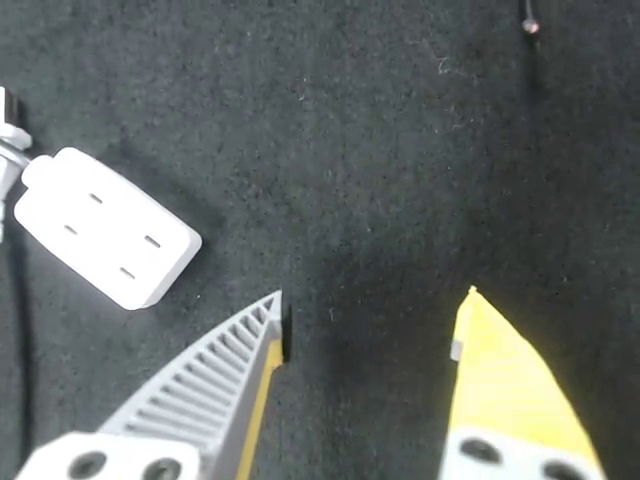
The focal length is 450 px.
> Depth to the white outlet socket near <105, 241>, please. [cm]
Close to 13.9 cm.
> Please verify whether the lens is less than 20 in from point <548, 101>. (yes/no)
yes
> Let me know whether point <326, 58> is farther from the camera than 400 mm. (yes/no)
no
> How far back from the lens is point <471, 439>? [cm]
Point <471, 439> sits about 7.3 cm away.
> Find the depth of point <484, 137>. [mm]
160 mm, roughly.
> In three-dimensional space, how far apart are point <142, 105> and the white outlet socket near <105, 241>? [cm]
It's about 5.4 cm.
